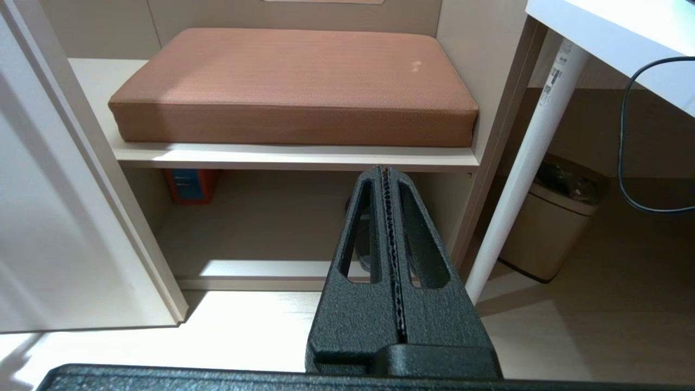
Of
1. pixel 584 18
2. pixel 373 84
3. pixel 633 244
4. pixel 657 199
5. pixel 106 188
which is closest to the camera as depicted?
pixel 584 18

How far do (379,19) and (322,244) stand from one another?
24.20 inches

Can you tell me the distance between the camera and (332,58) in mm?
770

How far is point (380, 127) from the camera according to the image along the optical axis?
2.136ft

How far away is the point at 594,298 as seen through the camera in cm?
90.3

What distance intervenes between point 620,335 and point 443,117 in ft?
2.315

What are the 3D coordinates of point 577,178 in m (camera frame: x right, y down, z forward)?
(0.514, -0.038, 0.782)

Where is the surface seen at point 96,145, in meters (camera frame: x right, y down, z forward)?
(-0.378, -0.075, 0.525)

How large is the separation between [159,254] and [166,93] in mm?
322

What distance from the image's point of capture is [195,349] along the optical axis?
78.3cm

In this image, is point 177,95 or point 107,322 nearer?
point 177,95

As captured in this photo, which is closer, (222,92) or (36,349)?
(222,92)

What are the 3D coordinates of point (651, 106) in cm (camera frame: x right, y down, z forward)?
(95.6, -28.2, 110.0)

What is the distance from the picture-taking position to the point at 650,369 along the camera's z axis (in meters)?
0.779

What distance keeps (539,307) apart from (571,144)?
61.7 cm

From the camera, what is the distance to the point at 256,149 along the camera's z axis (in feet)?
2.166

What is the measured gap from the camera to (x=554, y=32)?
1.601 feet

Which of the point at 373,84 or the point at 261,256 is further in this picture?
the point at 261,256

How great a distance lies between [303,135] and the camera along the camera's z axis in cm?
66.0

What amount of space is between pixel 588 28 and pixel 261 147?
51.8cm

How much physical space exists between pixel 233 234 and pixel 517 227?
0.747m

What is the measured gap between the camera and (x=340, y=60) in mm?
761

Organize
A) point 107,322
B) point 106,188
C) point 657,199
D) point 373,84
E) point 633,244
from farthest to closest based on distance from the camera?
point 657,199
point 633,244
point 107,322
point 373,84
point 106,188
